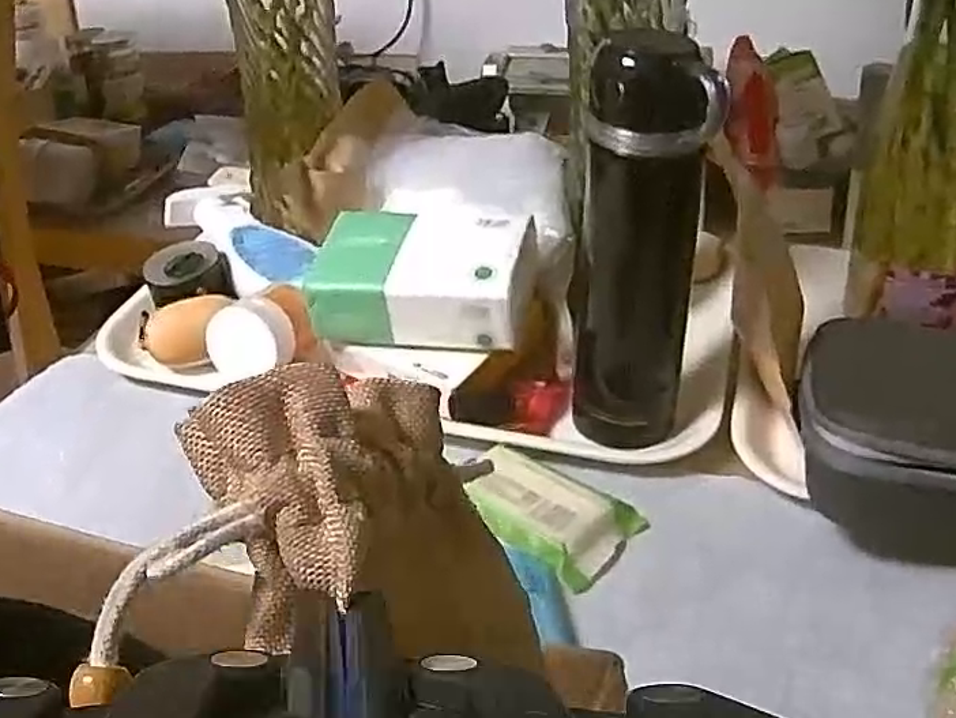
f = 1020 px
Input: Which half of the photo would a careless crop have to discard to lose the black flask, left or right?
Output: Right.
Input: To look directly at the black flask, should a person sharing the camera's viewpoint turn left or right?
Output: Right.
